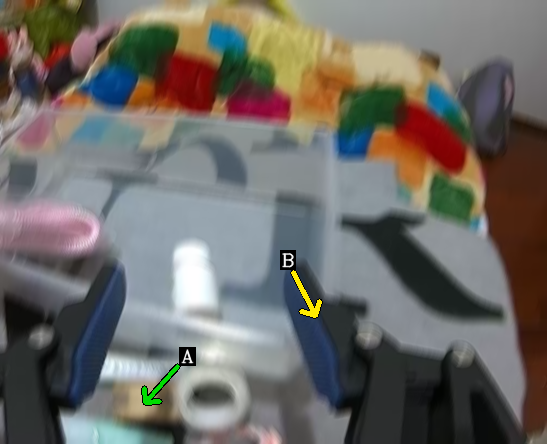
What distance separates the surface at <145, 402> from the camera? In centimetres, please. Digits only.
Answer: 16.2
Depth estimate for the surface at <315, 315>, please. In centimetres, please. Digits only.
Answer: 9.4
